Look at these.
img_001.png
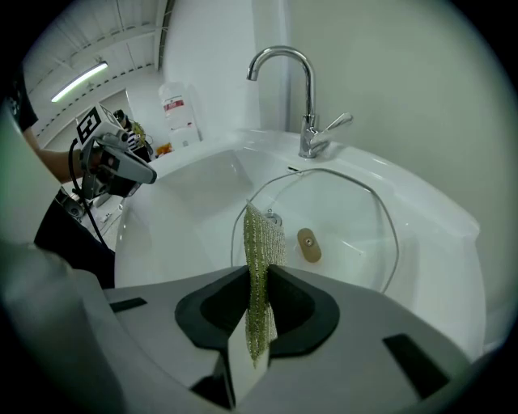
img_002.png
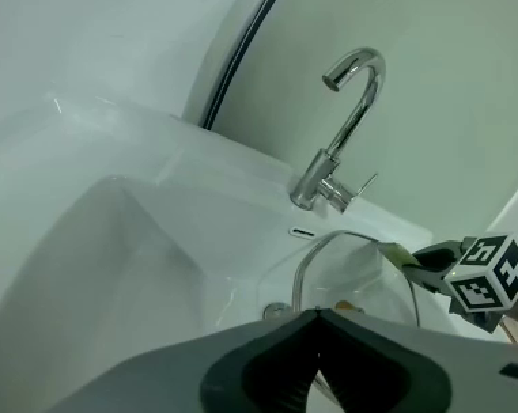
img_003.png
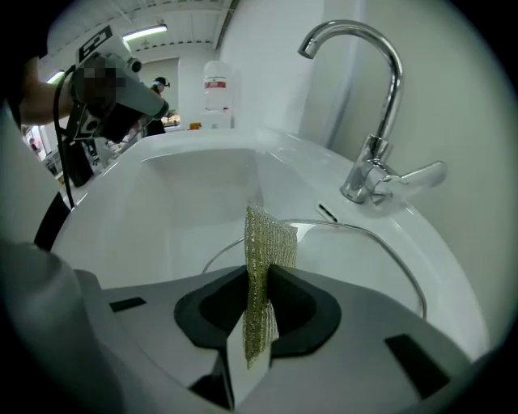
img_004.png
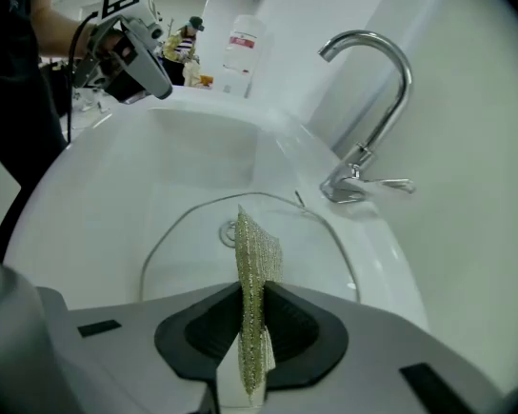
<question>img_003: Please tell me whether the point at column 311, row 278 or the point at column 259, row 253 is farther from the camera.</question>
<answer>the point at column 259, row 253</answer>
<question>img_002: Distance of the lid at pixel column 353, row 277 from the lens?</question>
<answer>39.9cm</answer>
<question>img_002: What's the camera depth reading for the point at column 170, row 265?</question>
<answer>31.2cm</answer>
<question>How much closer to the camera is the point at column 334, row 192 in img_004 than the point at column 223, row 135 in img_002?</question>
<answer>24.7cm</answer>
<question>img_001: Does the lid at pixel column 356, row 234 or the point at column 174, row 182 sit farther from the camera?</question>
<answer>the point at column 174, row 182</answer>
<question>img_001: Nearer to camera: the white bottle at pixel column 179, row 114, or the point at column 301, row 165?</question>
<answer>the point at column 301, row 165</answer>
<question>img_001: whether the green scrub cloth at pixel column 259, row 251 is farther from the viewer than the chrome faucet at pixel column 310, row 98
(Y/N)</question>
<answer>N</answer>
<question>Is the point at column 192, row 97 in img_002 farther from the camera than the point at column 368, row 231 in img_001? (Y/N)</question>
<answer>Y</answer>
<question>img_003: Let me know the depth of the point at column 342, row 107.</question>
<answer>30.4cm</answer>
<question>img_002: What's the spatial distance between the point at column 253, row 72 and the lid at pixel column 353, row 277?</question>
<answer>51.1cm</answer>
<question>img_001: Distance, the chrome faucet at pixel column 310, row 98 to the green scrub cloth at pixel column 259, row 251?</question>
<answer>32.2cm</answer>
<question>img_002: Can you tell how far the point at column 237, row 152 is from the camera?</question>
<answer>36.9cm</answer>
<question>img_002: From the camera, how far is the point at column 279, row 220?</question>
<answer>32.9cm</answer>
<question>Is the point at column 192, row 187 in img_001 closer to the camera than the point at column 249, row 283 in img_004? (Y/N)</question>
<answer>N</answer>
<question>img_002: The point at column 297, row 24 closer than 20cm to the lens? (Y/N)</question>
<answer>N</answer>
